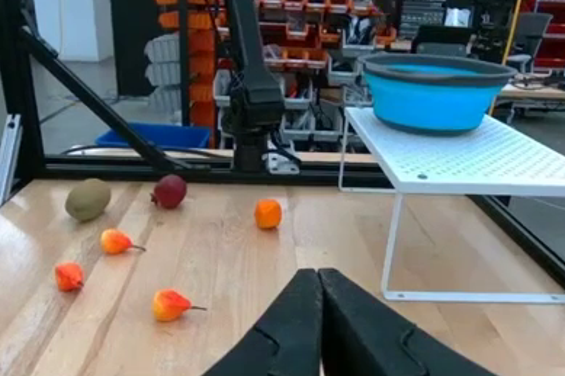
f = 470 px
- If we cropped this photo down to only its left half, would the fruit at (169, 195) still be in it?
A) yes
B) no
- A
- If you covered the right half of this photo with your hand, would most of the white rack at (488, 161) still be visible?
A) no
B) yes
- A
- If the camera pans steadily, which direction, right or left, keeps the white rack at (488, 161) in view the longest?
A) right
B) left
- A
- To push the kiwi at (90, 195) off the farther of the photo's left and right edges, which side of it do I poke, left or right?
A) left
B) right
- A
